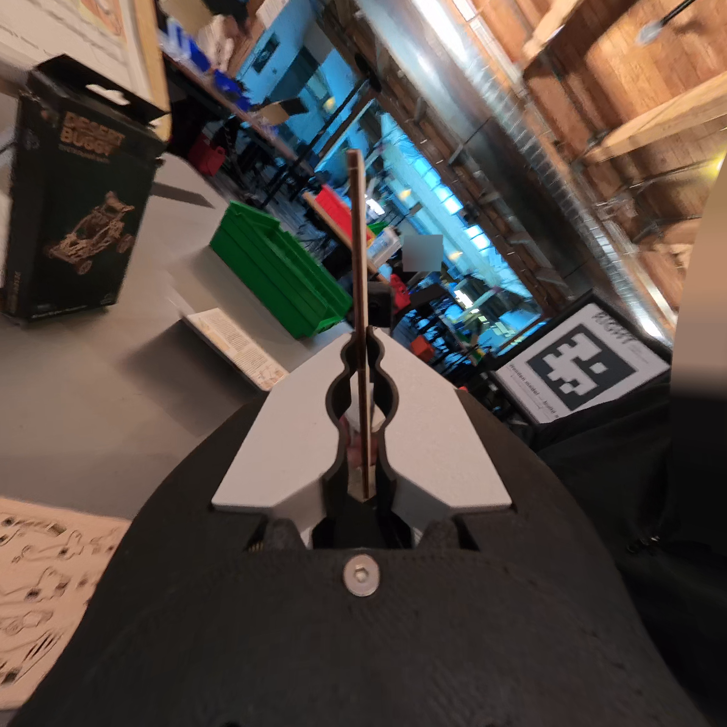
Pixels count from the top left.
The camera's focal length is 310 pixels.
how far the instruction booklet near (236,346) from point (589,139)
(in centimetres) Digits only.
469.8

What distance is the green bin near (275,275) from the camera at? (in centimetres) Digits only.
60.8

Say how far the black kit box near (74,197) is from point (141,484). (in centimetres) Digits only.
23.4

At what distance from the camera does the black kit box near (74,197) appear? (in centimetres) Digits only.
23.8

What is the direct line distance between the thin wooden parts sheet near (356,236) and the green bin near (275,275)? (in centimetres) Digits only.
53.7

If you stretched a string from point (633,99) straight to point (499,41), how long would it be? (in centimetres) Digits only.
151.4

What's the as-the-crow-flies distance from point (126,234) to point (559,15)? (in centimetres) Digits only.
392.2

